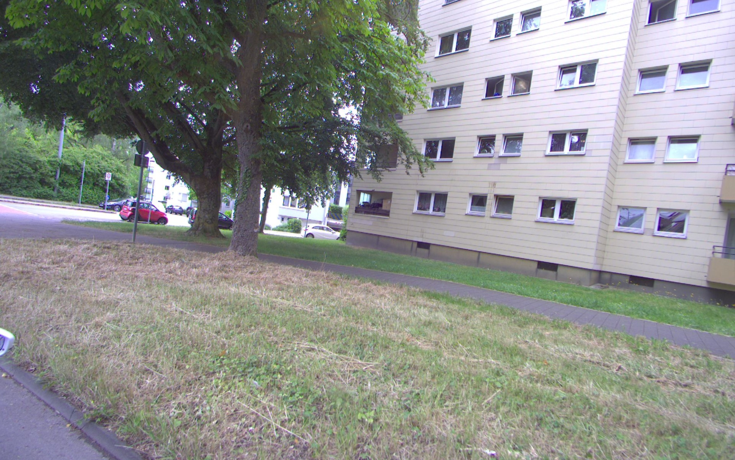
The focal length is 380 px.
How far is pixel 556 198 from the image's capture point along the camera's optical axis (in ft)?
50.5

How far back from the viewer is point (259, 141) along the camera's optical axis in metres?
8.50

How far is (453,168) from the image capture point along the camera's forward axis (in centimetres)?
1857

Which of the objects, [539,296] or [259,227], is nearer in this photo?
[259,227]

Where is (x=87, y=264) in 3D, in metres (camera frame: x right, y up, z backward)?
(-4.83, -0.39, -6.47)

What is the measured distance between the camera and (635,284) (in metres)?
14.8

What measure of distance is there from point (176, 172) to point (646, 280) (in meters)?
19.1

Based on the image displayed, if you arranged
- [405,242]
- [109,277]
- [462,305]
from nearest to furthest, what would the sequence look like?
[109,277] → [462,305] → [405,242]

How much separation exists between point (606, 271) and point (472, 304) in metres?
11.1

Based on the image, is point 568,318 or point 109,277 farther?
point 568,318

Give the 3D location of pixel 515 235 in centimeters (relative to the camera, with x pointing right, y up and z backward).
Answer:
(631, 20, -1631)

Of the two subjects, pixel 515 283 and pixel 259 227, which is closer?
pixel 259 227

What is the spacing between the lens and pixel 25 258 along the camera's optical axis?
21.0 feet

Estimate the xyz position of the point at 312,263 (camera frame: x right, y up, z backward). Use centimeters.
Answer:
(-180, -69, -1203)

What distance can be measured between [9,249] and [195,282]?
13.6 ft

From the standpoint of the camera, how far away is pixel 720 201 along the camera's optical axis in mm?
13099

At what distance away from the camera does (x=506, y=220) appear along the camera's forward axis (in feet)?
54.4

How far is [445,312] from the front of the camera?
6.06 m

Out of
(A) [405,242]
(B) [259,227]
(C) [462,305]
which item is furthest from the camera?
(A) [405,242]

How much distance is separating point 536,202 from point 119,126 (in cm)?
1895

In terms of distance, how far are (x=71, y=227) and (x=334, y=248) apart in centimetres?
1118

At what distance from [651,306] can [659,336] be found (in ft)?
17.3

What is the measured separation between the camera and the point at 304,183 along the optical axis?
20.1m
